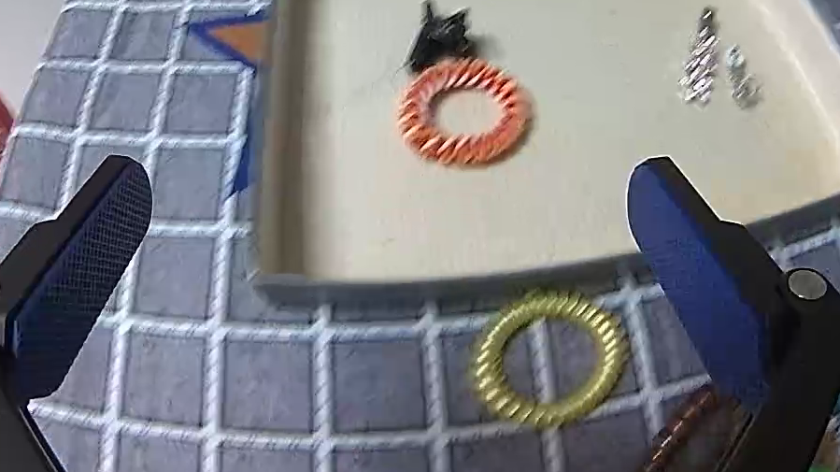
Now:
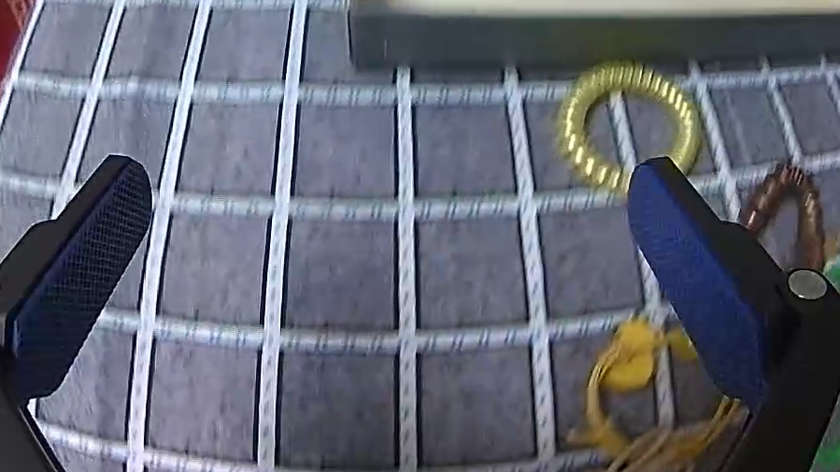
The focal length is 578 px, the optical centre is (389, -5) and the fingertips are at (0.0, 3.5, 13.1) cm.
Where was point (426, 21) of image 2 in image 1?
[336, 286]
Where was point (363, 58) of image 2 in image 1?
[282, 299]
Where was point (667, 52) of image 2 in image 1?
[597, 273]
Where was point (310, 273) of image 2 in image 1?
out of view
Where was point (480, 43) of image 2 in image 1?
[390, 295]
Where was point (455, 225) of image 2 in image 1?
[368, 456]
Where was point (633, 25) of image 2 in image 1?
[555, 271]
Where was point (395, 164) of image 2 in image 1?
[311, 400]
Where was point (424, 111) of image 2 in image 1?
[341, 348]
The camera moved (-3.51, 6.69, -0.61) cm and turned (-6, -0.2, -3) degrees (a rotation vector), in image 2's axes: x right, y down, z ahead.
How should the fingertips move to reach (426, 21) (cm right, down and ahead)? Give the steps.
Match in image 1: (336, 286)
Lens distortion: too large to triangulate
Estimated depth ≈ 18.5 cm
Right of the camera = (x − centre x) × depth / focal length = (426 − 389) × 18.5 / 578 = 1.2 cm
Down from the camera = (y − centre y) × depth / focal length = (21 − (-5)) × 18.5 / 578 = 0.8 cm
From the fingertips = (right, down, depth) − fingertips = (1.2, 0.8, 18.5) − (0.0, 3.5, 13.1) = (1.2, -2.7, 5.4) cm
Would the fingertips close on that exact spot? no
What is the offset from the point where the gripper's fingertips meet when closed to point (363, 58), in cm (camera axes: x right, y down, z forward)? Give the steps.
Match in image 1: (282, 299)
Lens distortion: too large to triangulate
Estimated depth ≈ 20.2 cm
Right of the camera = (x − centre x) × depth / focal length = (363 − 389) × 20.2 / 578 = -0.9 cm
Down from the camera = (y − centre y) × depth / focal length = (58 − (-5)) × 20.2 / 578 = 2.2 cm
From the fingertips = (right, down, depth) − fingertips = (-0.9, 2.2, 20.2) − (0.0, 3.5, 13.1) = (-0.9, -1.3, 7.1) cm
Would the fingertips close on that exact spot? no
